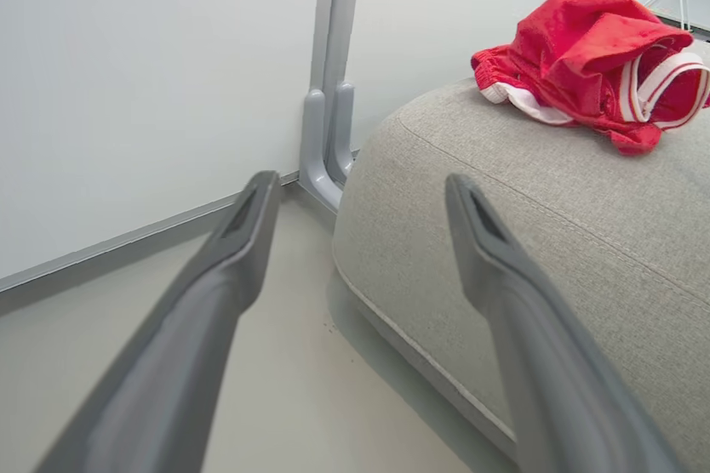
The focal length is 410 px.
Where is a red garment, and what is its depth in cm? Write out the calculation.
Pixel: (592, 69)
Edge pixels: (517, 32), (704, 107)
Apparent size = sqrt((704 - 517)^2 + (107 - 32)^2) = 201 px
True size ≈ 18.0 cm
Distance from the camera = focal length * true size / apparent size = 410 * 18.0 / 201 = 36.7 cm
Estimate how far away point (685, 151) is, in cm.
38.7
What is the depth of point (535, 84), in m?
0.42
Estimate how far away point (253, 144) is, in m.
0.68
